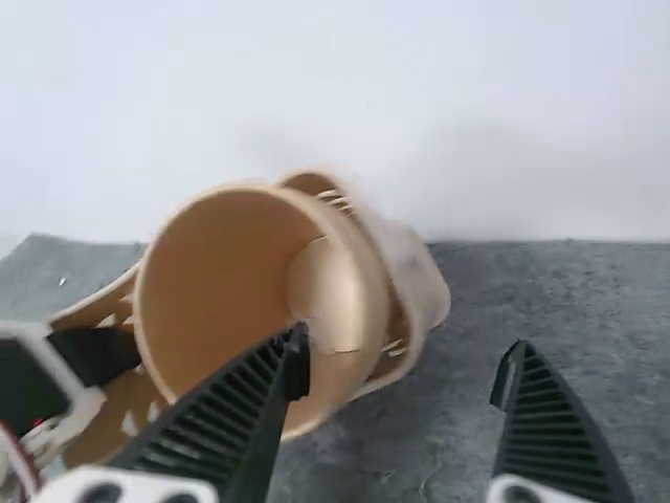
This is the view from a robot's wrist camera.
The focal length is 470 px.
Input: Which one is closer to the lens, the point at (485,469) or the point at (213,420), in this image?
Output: the point at (213,420)
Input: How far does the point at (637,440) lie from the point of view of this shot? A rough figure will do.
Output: 9 in
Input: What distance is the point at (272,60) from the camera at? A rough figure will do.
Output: 11 in
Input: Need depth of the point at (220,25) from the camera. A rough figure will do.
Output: 11 in
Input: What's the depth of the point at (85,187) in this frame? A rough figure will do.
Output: 17 in
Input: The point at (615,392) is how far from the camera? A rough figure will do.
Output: 10 in
